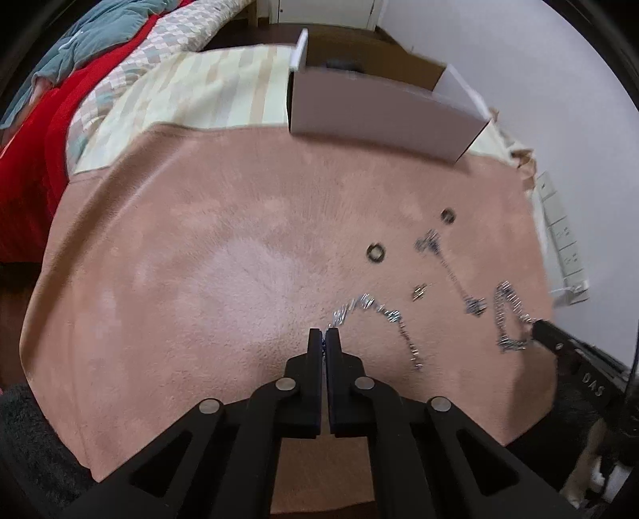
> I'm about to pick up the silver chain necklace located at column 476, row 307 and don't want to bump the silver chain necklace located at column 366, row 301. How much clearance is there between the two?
2.0 inches
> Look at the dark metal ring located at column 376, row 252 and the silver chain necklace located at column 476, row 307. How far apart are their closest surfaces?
1.1 inches
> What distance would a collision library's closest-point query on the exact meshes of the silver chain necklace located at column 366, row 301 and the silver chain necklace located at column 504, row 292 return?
3.3 inches
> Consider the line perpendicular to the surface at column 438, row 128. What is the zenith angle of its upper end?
90°
